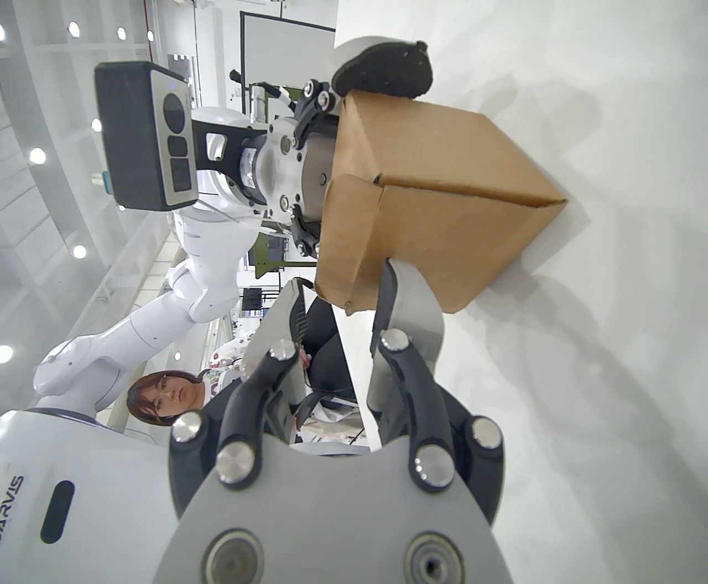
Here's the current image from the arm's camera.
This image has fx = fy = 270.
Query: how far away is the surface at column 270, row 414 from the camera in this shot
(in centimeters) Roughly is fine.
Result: ~7 cm
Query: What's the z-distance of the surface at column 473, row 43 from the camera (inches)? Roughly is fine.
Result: ~6 in
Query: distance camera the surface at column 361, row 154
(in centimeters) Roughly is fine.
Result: ~11 cm
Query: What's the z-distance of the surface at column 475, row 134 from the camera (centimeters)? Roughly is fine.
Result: ~12 cm
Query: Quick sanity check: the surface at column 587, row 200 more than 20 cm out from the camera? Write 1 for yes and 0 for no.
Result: 0
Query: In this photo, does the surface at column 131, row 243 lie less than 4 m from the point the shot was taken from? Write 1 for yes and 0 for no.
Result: 0
